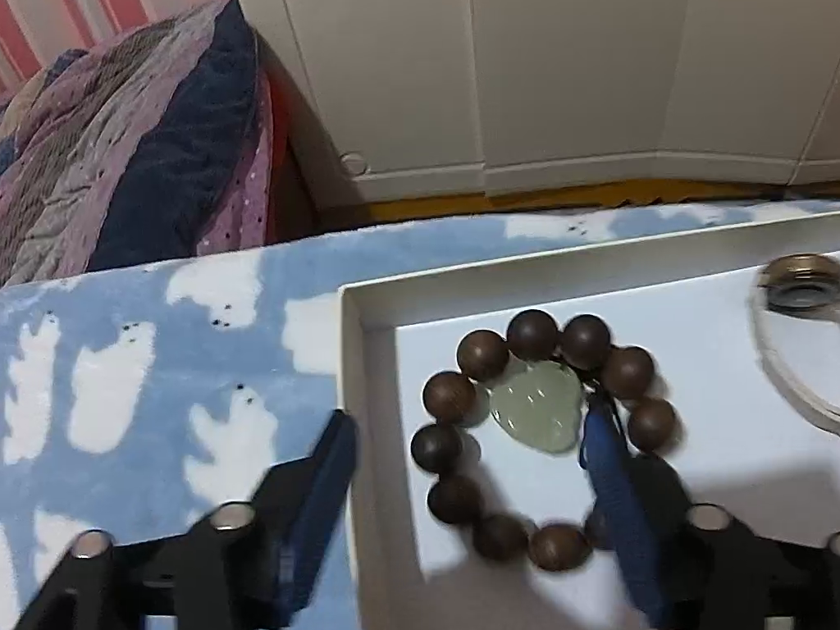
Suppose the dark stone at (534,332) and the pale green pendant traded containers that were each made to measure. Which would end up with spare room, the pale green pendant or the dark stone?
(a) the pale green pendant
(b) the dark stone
b
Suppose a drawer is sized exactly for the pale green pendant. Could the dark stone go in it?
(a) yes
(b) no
a
